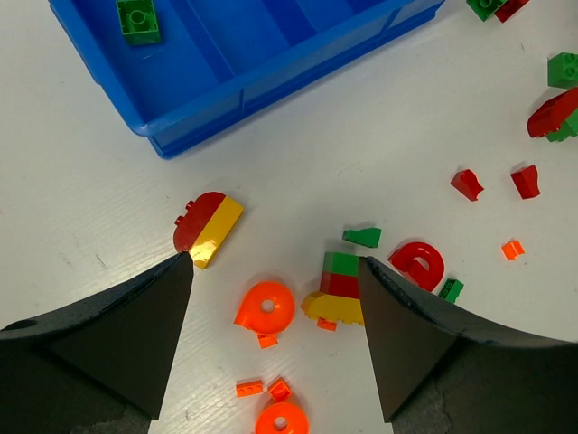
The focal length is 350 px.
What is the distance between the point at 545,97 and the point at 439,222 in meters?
0.206

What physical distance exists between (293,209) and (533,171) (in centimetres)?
26.4

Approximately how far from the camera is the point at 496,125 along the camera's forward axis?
393 mm

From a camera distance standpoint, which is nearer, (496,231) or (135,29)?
(135,29)

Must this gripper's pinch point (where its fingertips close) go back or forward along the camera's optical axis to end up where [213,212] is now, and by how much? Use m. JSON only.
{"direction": "forward", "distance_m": 0.154}

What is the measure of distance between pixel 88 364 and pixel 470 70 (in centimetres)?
45.2

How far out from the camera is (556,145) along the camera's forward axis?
0.403 meters

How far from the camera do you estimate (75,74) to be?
12.84 inches

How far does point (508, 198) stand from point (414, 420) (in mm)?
377

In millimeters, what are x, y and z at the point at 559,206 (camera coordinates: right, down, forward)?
(308, -14, 397)

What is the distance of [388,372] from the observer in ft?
0.351

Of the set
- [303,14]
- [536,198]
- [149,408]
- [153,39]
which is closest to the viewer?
[149,408]

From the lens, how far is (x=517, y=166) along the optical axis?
392mm

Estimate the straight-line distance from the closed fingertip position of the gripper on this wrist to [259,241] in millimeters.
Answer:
191

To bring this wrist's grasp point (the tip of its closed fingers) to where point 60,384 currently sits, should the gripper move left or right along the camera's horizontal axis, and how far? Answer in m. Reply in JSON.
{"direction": "left", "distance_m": 0.036}

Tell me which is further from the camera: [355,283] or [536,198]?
[536,198]

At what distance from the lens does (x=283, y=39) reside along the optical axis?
0.357m

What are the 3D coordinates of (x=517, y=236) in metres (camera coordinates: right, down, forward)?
(0.253, 0.019, 0.385)

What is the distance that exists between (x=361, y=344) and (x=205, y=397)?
0.155 metres

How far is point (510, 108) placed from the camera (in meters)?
0.398

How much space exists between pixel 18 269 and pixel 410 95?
414 mm

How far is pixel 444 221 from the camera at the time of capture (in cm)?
37.2

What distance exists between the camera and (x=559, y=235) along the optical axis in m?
0.393

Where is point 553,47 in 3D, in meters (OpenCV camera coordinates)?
(0.315, -0.204, 0.415)

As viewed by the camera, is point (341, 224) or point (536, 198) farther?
point (536, 198)

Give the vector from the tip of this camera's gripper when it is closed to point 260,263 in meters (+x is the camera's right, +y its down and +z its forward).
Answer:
(-0.020, 0.024, 0.188)

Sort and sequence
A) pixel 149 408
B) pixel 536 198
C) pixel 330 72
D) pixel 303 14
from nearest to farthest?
pixel 149 408 < pixel 303 14 < pixel 330 72 < pixel 536 198
